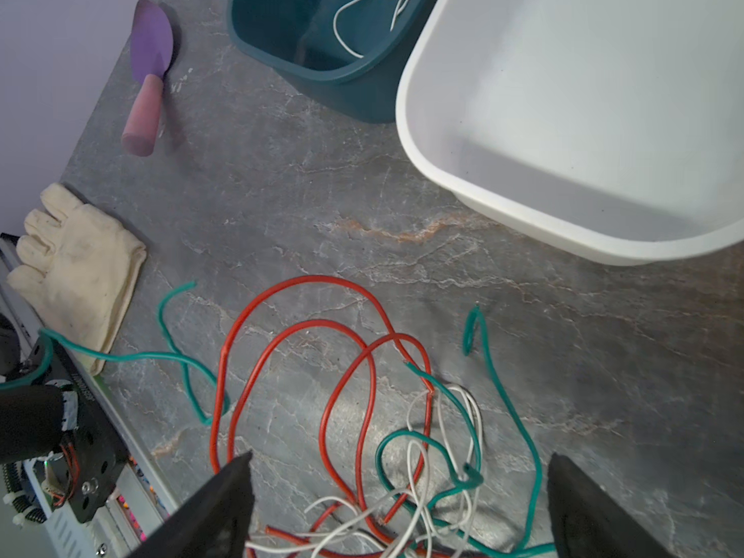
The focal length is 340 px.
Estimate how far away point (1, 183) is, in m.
0.451
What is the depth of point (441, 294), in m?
0.216
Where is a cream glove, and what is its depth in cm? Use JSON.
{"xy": [81, 263], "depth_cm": 36.9}
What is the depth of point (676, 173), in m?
0.175
